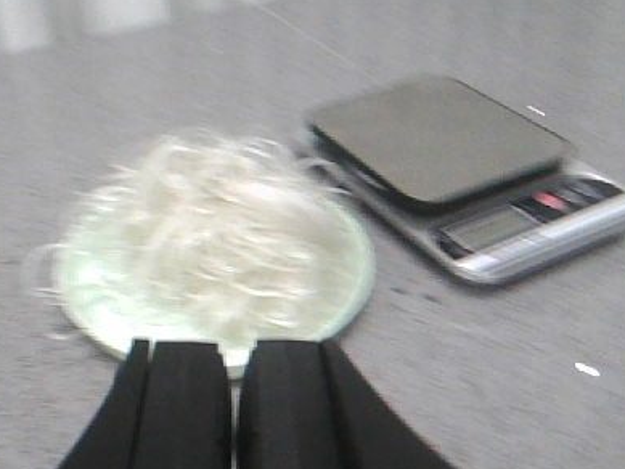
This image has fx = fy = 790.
the depth at the point at (418, 119) in inches?

23 inches

the depth at the point at (426, 468) in inches?

3 inches

the depth at the point at (571, 254) in inches?

20 inches

